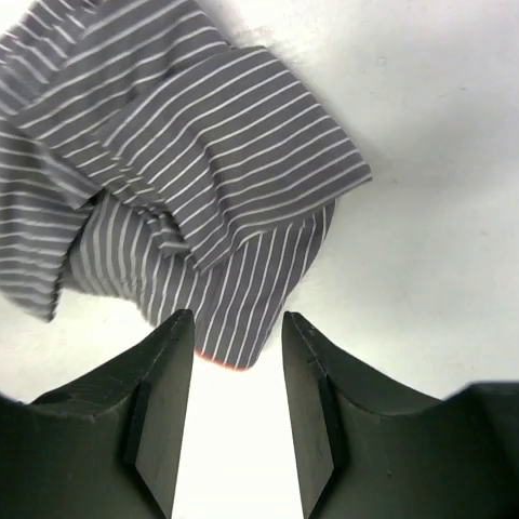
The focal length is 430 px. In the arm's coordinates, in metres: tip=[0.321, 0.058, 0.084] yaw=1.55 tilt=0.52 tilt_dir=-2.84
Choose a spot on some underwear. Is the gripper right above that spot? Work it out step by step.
Underwear: at (186, 184)
Going straight down, the gripper lands at: (257, 246)
Gap right in the picture ~ -0.031 m
Gap up in the picture ~ 0.033 m
Picture right, in the arm's axes = (cos(yaw), sin(yaw)) = (cos(1.55), sin(1.55)) = (0.021, 1.000)
Picture up, in the arm's axes = (-sin(yaw), cos(yaw)) = (-1.000, 0.021)
Move = gap right * picture right + gap up * picture up = -0.031 * (0.021, 1.000) + 0.033 * (-1.000, 0.021) = (-0.034, -0.030) m
New position = tip + move = (0.321, 0.058) + (-0.034, -0.030) = (0.287, 0.028) m
Distance to move = sqrt((-0.034)**2 + (-0.030)**2) = 0.045 m
Lined up (within 0.02 m)? 0.045 >= 0.02, so no
